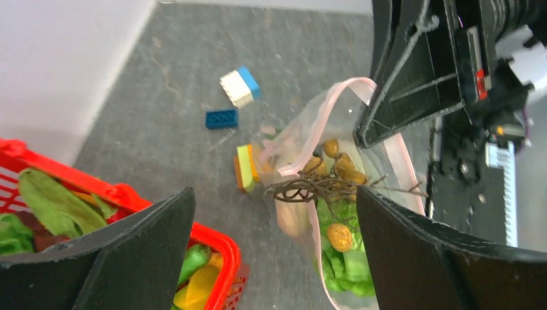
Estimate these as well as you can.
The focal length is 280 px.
* **the bag at (348, 263) lateral displacement:** 2.7 inches right
* **camera depth of the bag at (348, 263):** 10.3 inches
